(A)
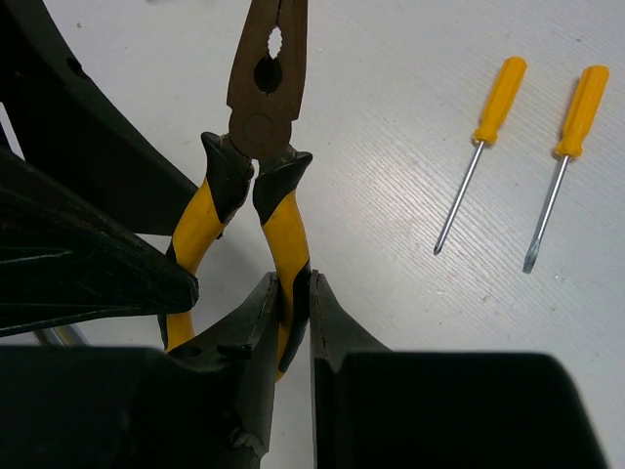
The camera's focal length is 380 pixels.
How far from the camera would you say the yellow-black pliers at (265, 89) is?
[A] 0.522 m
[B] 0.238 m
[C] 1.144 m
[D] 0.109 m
D

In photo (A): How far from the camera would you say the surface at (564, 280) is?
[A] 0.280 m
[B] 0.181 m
A

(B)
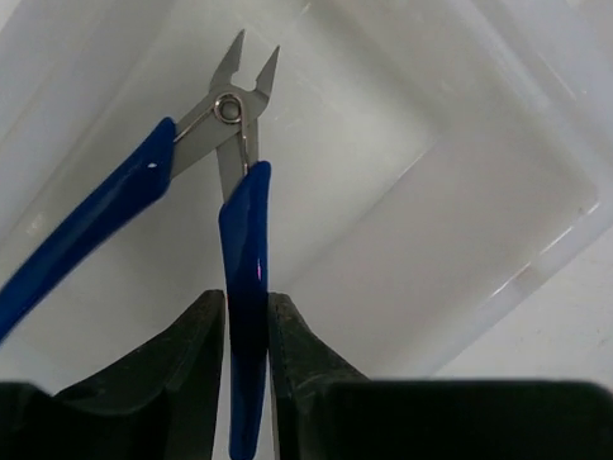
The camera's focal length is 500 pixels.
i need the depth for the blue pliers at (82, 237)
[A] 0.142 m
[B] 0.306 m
A

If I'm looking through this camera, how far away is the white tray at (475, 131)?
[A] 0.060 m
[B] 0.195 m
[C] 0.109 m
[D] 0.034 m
B

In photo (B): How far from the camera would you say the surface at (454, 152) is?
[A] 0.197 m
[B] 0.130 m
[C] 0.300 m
A

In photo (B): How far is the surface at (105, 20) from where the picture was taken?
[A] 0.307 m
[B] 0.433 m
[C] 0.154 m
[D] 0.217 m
C

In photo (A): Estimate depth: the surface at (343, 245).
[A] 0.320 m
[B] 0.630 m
A

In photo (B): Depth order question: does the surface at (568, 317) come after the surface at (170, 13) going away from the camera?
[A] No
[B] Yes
B

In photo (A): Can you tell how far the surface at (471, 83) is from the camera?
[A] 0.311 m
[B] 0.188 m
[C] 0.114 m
A

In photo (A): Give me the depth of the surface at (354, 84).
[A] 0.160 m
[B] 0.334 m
B

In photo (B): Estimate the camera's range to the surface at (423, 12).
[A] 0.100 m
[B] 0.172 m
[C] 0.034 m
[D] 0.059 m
B

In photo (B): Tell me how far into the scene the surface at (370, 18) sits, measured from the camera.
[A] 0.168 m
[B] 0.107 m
A

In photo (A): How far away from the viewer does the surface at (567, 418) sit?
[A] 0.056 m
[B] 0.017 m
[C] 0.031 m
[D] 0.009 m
C

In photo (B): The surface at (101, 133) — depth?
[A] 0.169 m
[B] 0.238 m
A

